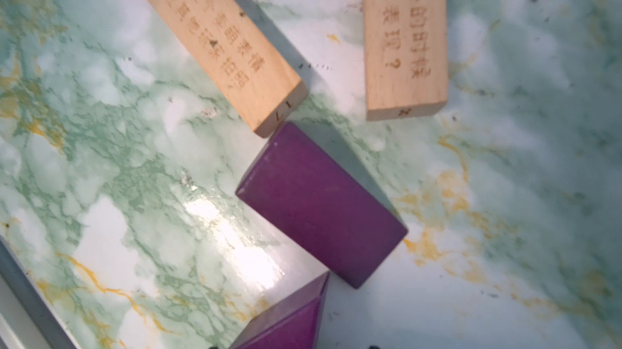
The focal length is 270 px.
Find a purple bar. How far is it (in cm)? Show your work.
Pixel: (296, 187)
Opposite edges: (259, 154), (382, 261)
Apparent span = sqrt((382 - 259)**2 + (261 - 154)**2) = 163 px
Real span ~ 5.8 cm
Distance = focal length * real span / apparent span = 270 * 5.8 / 163 = 9.6 cm
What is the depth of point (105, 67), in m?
0.130
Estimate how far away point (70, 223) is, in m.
0.136
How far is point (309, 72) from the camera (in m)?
0.108
